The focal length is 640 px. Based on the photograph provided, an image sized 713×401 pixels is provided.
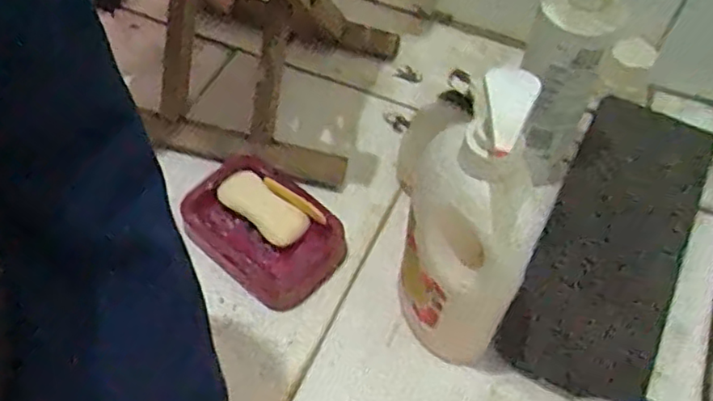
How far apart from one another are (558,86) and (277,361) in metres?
0.328

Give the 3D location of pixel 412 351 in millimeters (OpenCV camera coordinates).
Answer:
(48, 128, 542)

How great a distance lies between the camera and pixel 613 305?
1.743ft

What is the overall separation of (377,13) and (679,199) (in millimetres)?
410

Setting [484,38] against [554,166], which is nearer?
[554,166]

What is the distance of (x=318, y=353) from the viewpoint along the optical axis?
0.540m

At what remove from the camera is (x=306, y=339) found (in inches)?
21.46

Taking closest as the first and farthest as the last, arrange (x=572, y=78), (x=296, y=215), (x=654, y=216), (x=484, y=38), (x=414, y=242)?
(x=414, y=242)
(x=572, y=78)
(x=296, y=215)
(x=654, y=216)
(x=484, y=38)

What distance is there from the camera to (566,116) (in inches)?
21.82

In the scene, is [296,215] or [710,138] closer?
[296,215]

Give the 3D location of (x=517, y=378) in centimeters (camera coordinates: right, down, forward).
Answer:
(13.1, 14.5, 52.1)

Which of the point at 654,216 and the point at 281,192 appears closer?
the point at 281,192

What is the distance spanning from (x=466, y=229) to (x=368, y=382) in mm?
191

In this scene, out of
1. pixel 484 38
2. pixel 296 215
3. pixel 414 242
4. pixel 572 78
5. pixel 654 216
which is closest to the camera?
pixel 414 242

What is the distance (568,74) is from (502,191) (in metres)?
0.193

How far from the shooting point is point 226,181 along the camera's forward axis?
1.925 feet

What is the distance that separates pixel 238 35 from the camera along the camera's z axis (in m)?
0.744

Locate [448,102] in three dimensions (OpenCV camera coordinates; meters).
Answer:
(0.095, -0.102, 0.661)

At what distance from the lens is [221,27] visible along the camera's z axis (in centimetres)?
74.3

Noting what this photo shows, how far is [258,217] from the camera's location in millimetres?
579

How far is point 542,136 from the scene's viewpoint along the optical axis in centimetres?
57.9

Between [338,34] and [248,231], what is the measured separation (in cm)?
27.5

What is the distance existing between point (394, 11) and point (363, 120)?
18.1cm
